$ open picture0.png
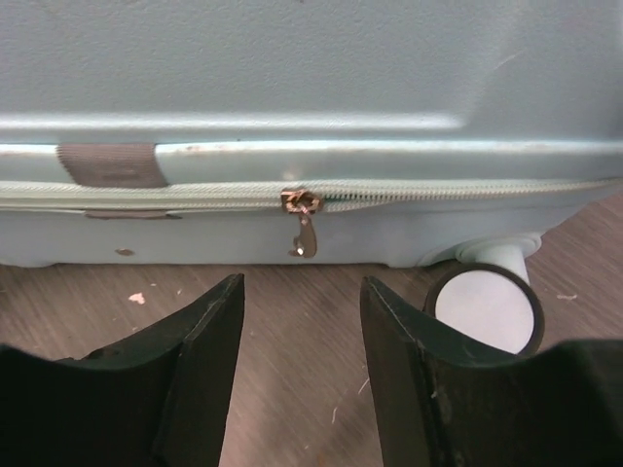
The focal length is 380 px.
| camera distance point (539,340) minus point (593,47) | 0.09 meters. |
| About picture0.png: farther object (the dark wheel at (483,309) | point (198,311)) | The dark wheel at (483,309). |
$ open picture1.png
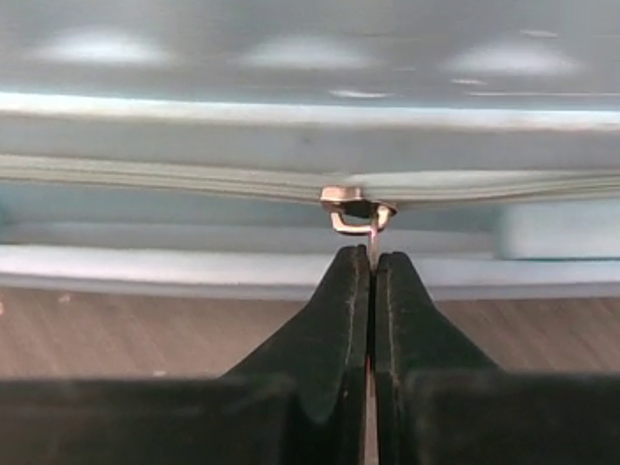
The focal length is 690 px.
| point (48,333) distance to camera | 0.26 meters. |
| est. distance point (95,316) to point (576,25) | 0.21 meters. |
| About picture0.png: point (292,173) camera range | 0.12 meters. |
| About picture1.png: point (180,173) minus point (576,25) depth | 0.04 meters. |
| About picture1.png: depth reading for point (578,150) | 0.11 meters. |
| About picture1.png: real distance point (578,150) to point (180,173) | 0.07 meters. |
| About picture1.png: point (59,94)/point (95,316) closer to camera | Point (59,94). |
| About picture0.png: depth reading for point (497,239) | 0.19 meters. |
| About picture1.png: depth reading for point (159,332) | 0.26 meters. |
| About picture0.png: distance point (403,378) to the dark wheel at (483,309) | 0.12 meters. |
